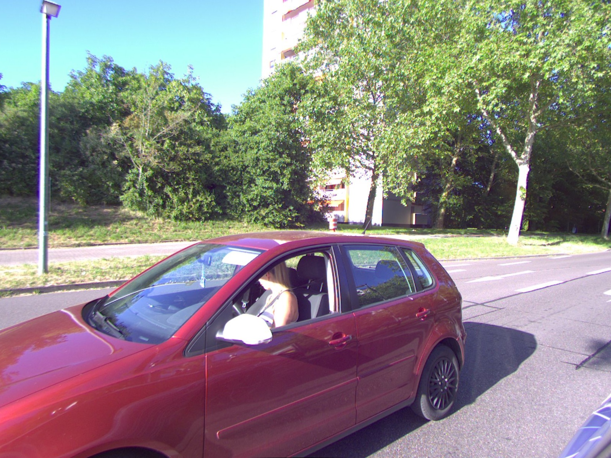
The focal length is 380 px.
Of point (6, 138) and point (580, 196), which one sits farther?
point (580, 196)

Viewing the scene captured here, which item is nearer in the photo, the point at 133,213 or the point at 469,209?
the point at 133,213

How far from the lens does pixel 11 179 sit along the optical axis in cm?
1731

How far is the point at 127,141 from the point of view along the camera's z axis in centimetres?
1946

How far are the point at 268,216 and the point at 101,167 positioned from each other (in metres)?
9.12

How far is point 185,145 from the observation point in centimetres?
2122

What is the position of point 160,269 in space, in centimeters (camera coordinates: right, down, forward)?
(-115, 31, 299)

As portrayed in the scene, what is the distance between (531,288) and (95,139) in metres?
19.9

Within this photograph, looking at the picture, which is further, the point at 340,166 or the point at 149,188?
the point at 340,166

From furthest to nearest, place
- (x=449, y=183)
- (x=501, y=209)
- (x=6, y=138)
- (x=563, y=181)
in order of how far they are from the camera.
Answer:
(x=563, y=181) → (x=501, y=209) → (x=449, y=183) → (x=6, y=138)

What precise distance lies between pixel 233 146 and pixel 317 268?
67.2ft

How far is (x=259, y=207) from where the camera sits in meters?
22.4

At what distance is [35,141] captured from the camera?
18.5 metres

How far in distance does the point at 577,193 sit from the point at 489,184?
17308 millimetres

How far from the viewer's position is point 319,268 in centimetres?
409

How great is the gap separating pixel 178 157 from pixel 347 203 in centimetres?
2997

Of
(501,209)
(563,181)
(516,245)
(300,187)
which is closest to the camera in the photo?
(516,245)

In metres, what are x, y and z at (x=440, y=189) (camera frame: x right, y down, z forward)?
(15.13, -4.23, 42.65)

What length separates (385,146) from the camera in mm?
21302

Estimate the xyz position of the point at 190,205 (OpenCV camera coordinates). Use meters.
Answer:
(-6.21, -1.23, 20.34)

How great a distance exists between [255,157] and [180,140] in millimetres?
4519

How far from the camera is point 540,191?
137 ft

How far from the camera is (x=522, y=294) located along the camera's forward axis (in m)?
8.62
